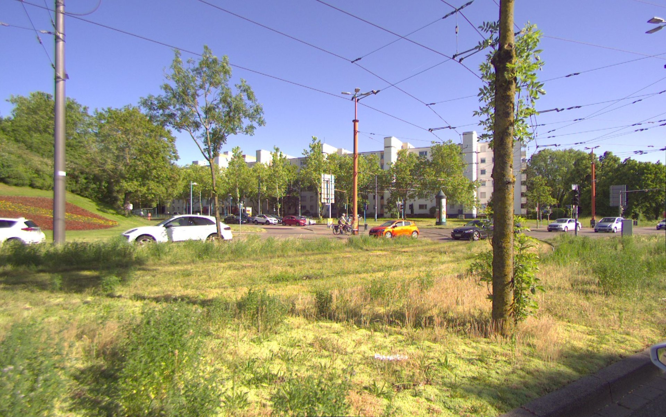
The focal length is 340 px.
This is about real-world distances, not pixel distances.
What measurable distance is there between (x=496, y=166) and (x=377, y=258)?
21.7ft

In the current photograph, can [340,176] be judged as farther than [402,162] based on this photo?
Yes

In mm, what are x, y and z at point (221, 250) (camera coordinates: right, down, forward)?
(-3632, 1203, 10825)

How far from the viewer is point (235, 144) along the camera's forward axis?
66.6m

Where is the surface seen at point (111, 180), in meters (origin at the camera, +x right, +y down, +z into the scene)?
(-26.56, -3.44, 40.45)

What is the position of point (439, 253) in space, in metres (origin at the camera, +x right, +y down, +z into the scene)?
(3.69, 1.43, 12.14)

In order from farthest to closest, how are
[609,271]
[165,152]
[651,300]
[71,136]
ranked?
[71,136] → [165,152] → [609,271] → [651,300]

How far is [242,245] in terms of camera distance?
36.6 ft

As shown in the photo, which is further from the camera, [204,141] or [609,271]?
[204,141]

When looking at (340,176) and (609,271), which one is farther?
(340,176)

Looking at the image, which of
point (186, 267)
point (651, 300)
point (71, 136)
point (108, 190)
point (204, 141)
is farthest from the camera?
point (71, 136)

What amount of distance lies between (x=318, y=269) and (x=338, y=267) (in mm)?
690

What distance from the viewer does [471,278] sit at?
21.2 feet

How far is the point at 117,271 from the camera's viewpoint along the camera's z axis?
737 centimetres

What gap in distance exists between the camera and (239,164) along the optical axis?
64.6 meters

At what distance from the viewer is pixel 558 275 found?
7.07 metres

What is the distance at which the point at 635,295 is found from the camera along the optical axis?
18.1ft

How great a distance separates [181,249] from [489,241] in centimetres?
904

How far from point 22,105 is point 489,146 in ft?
221

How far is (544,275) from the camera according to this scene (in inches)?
275

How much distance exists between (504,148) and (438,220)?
50486 mm

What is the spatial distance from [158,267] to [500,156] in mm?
7580

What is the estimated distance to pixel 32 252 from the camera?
26.7 ft
